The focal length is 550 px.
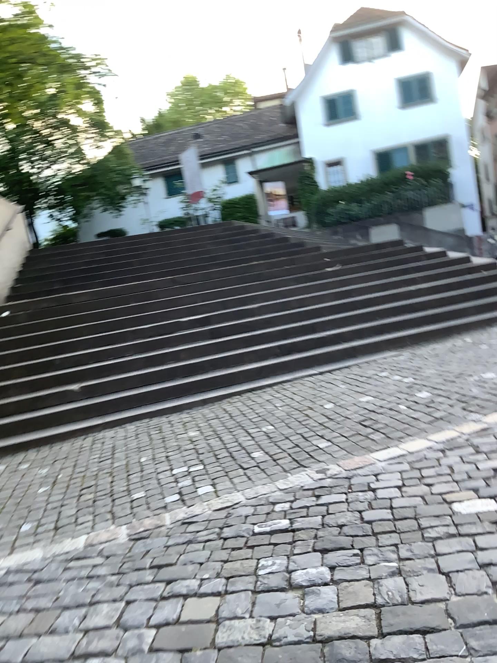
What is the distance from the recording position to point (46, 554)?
9.98 feet

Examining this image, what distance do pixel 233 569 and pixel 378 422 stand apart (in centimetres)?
200

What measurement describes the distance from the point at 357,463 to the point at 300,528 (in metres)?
0.83

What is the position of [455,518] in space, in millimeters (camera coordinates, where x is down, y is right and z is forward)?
(888, 955, 2531)

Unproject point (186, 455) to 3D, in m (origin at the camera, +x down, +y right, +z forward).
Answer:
(1.00, -0.46, 4.18)

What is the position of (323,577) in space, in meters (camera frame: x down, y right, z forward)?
(1.04, 0.31, 2.27)

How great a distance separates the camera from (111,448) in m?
4.70

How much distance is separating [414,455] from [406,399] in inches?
47.8

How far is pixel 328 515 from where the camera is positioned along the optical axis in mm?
2822

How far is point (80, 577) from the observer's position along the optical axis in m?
2.71

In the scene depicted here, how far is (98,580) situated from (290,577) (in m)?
0.97

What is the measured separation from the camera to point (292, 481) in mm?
3357

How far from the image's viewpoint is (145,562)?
2.72 m

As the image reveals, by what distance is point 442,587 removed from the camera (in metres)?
2.05

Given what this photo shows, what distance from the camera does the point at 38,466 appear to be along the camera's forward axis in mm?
4605

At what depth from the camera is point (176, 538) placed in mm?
2910
